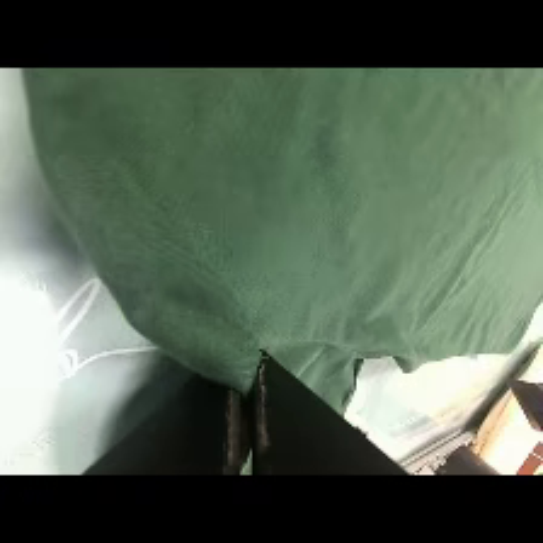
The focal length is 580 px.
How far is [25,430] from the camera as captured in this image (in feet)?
0.604
